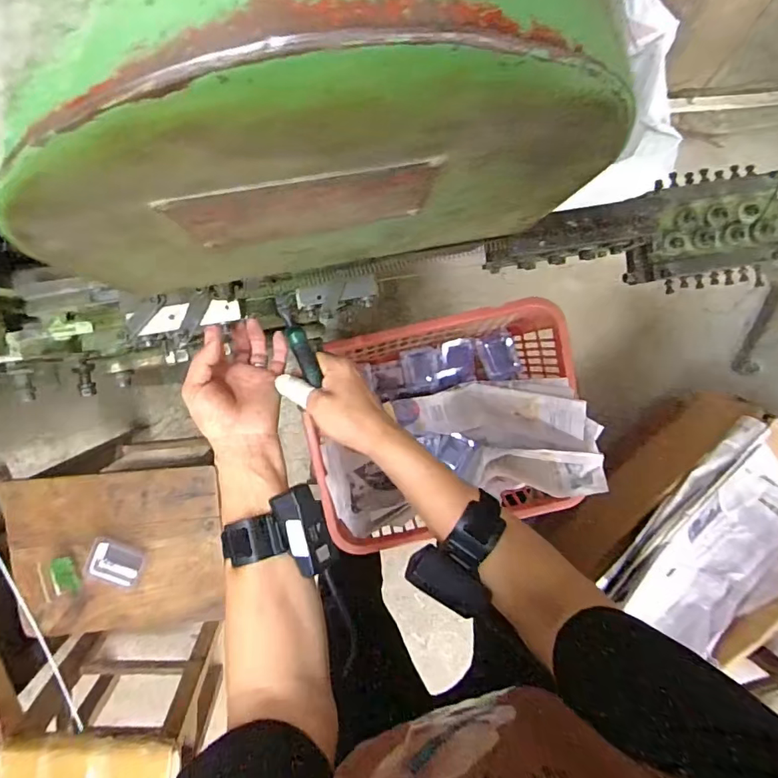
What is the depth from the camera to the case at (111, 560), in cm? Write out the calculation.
Opposite edges: (89, 555), (142, 572)
True size parallel to the image plane ≈ 8.5 cm
Size in the image = √((142 - 89)² + (572 - 555)²) = 56 px
Focal length ≈ 480 px
Distance from the camera = focal length × true size / size in the image = 480 × 8.5 / 56 = 72.9 cm
